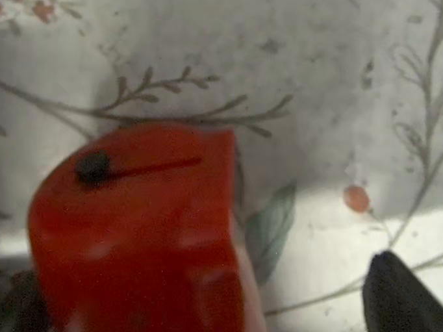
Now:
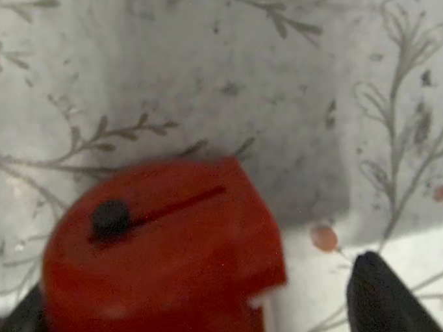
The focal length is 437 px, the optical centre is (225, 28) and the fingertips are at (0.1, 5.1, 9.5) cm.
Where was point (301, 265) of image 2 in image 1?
[332, 224]
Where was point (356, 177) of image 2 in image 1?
[391, 139]
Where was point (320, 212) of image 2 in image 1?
[353, 172]
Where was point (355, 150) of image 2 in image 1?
[390, 112]
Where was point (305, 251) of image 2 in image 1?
[337, 210]
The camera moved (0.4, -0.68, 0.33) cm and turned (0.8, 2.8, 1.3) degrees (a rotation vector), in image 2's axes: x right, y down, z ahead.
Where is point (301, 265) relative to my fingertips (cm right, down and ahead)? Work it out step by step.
Same point in image 1: (332, 224)
Lens distortion: small
With the camera's turn undone = (332, 224) rotated by (-0.8, -2.8, -1.3) degrees = (315, 227)
Shift in y = 227 - 265 = -38 px
Pixels from centre = 227 - 28 = 199 px
Depth = (focal length * move down - pixels from centre * move ahead) / shift = (437 * (-0.68) - 199 * 0.33) / (-38) = (-297.16 - 65.67) / (-38) = -362.83 / (-38) = 9.5 cm
Right of the camera ≈ 1.7 cm
Down from the camera ≈ 4.8 cm
Offset = (right, down, depth) - fingertips = (1.7, 4.8, 9.5) - (0.1, 5.1, 9.5) = (1.6, -0.3, 0.0) cm
Would closing now pinch that exact spot? yes
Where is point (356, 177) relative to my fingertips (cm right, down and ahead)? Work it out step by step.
Same point in image 1: (391, 139)
Lens distortion: small
With the camera's turn undone = (391, 139) rotated by (-0.8, -2.8, -1.3) degrees = (370, 140)
Shift in y = 140 - 177 = -37 px
Pixels from centre = 140 - 28 = 112 px
Depth = (focal length * move down - pixels from centre * move ahead) / shift = (437 * (-0.68) - 112 * 0.33) / (-37) = (-297.16 - 36.96) / (-37) = -334.12 / (-37) = 9.0 cm
Right of the camera ≈ 2.7 cm
Down from the camera ≈ 2.9 cm
Offset = (right, down, depth) - fingertips = (2.7, 2.9, 9.0) - (0.1, 5.1, 9.5) = (2.6, -2.2, -0.5) cm
Would closing now pinch that exact spot? no
